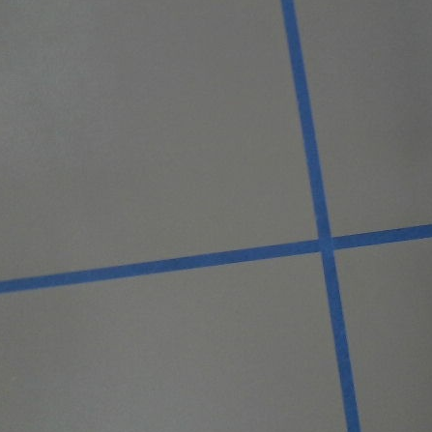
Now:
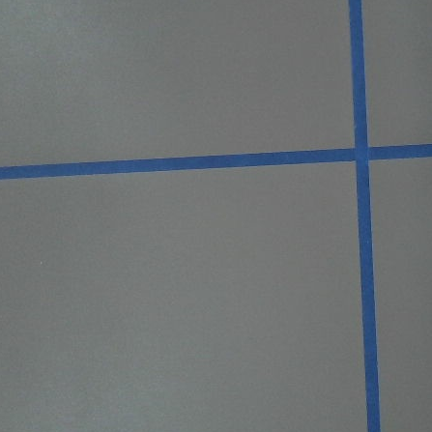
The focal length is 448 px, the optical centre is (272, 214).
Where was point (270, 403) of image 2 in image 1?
out of view
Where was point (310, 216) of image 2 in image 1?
[280, 313]
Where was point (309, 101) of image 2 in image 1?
[269, 195]
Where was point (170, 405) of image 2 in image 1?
out of view
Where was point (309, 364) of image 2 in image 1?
out of view
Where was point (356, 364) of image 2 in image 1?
out of view
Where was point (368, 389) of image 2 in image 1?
out of view
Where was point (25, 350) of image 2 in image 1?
out of view
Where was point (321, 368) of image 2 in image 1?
out of view
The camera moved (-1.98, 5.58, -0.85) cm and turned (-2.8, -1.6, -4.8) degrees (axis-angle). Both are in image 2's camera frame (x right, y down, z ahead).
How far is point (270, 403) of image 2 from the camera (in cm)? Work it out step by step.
In image 1: out of view, so can't triangulate
Depth by eye ≈ 35.1 cm
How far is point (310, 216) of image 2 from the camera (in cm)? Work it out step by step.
In image 1: (280, 313)
Lens distortion: small
Without the rotation = (280, 313) rotated by (2.8, 1.6, 4.8) degrees = (285, 291)
Disparity in y = 291 - 216 = 75 px
Pixels from centre = 291 - 214 = 77 px
Depth = (focal length * move down - pixels from centre * move ahead) / disparity = (448 * 5.58 - 77 * (-0.85)) / 75 = (2499.84 - (-65.45)) / 75 = 2565.29 / 75 = 34.2 cm
